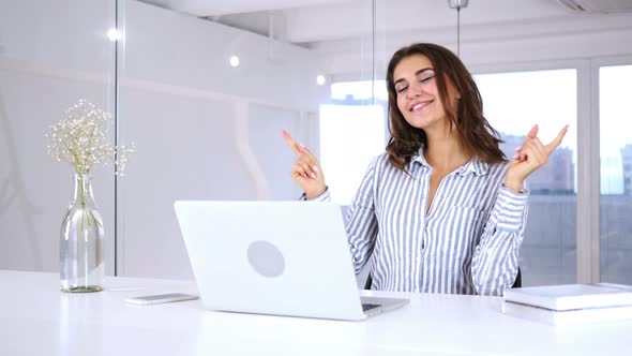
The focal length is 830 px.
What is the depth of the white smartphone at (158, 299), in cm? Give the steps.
Opposite edges: (127, 302), (196, 295)
Physical size parallel to the image plane ~ 16.4 cm
Apparent size = sqrt((196 - 127)**2 + (302 - 295)**2) = 69 px
Depth = focal length * physical size / apparent size = 830 * 16.4 / 69 = 197.3 cm
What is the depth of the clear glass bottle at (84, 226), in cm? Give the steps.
Opposite edges: (81, 174), (81, 292)
Physical size parallel to the image plane ~ 30.3 cm
Apparent size = 292 - 174 = 118 px
Depth = focal length * physical size / apparent size = 830 * 30.3 / 118 = 213.1 cm
